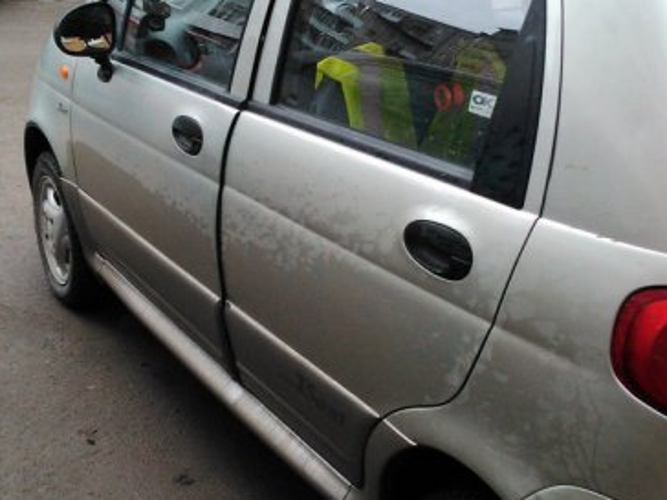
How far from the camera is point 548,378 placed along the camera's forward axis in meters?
1.75

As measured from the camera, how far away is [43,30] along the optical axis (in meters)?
10.0

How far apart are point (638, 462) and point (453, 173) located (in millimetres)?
668

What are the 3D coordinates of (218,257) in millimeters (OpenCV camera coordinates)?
(-305, 19, 2772)

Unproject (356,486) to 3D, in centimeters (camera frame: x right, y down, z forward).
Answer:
(5, 55, 242)

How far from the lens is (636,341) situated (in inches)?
63.8

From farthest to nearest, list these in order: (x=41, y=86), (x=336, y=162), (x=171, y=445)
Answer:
(x=41, y=86) → (x=171, y=445) → (x=336, y=162)

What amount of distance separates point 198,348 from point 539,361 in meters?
1.56

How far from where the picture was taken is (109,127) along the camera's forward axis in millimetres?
3390

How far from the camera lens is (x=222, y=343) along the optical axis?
2919mm

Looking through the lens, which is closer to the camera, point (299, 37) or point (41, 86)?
point (299, 37)

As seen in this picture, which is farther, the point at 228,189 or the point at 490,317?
the point at 228,189

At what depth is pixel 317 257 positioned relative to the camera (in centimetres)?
232

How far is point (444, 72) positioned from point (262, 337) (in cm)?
86

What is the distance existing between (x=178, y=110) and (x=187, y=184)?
0.23m

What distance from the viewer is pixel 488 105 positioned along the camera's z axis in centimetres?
202

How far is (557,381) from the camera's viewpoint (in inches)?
68.4

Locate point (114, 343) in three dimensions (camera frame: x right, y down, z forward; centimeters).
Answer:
(-85, 36, 405)

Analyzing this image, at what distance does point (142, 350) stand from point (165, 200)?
1.14 metres

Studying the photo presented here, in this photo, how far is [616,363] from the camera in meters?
1.65

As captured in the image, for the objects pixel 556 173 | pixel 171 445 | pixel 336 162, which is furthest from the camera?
pixel 171 445

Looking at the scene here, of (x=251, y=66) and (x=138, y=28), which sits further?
(x=138, y=28)

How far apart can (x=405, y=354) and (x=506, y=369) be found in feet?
0.98
